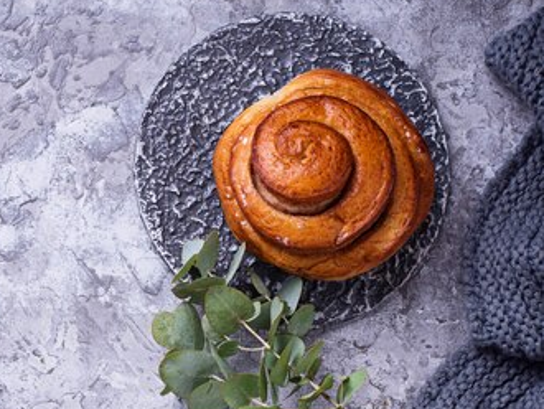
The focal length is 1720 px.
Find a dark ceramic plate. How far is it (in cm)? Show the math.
Pixel: (234, 89)
Opposite edges: (149, 106), (445, 188)
Size in the image = sqrt((445 - 149)**2 + (188 - 106)**2) = 307 px
True size ~ 16.6 cm
Depth = focal length * true size / size in the image = 1720 * 16.6 / 307 = 93.0 cm
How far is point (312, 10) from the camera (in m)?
0.938
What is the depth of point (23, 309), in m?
0.937
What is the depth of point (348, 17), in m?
0.939
